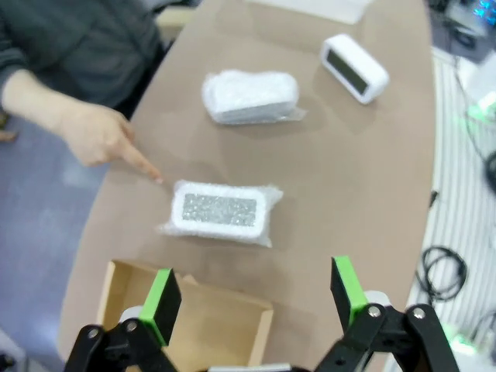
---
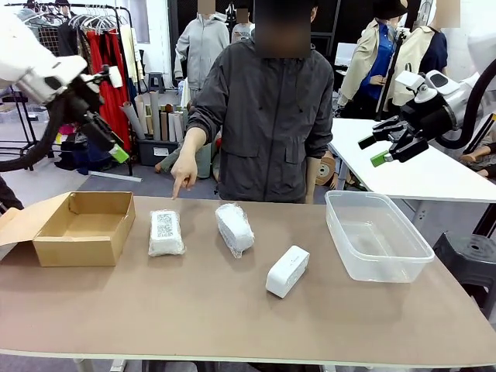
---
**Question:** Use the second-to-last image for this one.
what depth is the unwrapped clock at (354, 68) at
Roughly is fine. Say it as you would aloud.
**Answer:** Four hundred fifty-four millimetres

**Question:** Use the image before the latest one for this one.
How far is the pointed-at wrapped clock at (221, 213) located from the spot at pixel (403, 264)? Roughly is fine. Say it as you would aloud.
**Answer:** Three hundred twenty-seven millimetres

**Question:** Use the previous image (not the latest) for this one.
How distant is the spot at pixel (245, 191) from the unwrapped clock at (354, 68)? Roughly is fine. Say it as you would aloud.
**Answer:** Two hundred ninety-nine millimetres

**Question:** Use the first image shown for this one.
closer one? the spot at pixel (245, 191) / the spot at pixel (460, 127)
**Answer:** The spot at pixel (245, 191)

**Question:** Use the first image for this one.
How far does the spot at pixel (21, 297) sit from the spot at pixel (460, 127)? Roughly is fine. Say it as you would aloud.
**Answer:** Two thousand four hundred fourteen millimetres

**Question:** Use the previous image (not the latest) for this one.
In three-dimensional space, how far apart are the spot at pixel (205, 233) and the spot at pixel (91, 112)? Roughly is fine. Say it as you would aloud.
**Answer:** Two hundred forty-two millimetres

